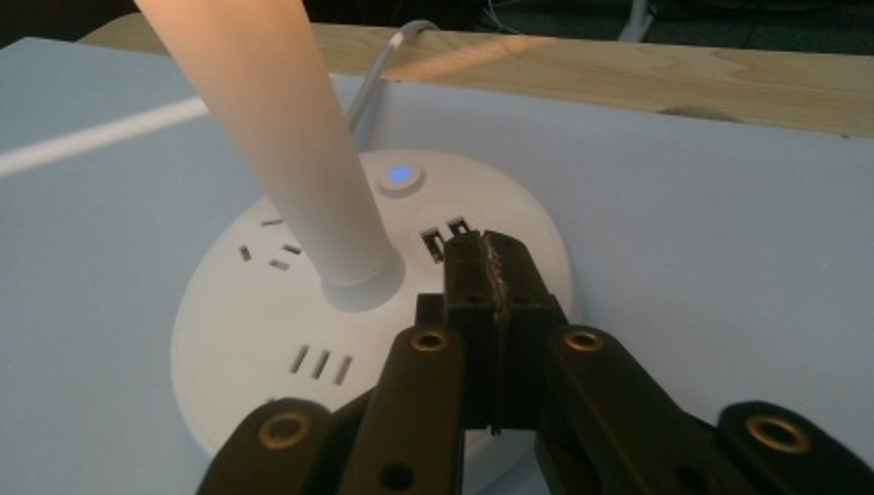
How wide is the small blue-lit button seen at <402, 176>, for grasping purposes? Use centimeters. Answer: around 1.6 centimeters
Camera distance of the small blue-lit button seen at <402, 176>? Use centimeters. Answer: around 15.1 centimeters
